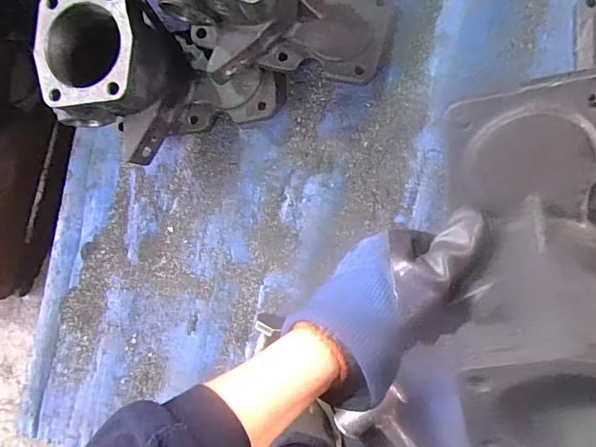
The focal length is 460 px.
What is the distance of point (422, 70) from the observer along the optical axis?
0.452m

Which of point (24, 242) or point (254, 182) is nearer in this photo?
point (254, 182)

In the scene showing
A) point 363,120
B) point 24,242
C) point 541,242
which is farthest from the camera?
point 24,242

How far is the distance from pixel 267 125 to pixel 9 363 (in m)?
0.575

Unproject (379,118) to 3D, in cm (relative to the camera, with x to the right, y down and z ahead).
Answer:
(8.4, -10.7, 46.3)

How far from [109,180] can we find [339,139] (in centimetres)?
26.8

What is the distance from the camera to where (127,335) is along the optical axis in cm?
52.9

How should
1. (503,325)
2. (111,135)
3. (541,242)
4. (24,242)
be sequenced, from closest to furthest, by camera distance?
(503,325), (541,242), (111,135), (24,242)

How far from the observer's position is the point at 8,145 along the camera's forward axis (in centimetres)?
61.0

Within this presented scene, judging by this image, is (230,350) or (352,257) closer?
(352,257)

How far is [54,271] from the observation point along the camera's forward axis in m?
0.542

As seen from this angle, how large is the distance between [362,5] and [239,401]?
1.218 feet

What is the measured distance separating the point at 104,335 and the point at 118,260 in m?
0.089

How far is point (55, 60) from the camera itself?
0.393 m

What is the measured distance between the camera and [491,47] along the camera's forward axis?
433 millimetres

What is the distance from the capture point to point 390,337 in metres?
0.272

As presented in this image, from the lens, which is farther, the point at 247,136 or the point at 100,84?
the point at 247,136

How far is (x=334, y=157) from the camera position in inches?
18.49

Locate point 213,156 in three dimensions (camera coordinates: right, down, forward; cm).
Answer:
(-9.2, -7.3, 49.9)

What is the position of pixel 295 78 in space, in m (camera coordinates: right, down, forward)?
(-0.003, -0.153, 0.477)

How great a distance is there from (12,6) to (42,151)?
7.89 inches

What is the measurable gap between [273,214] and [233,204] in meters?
0.046

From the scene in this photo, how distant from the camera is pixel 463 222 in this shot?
0.297 meters
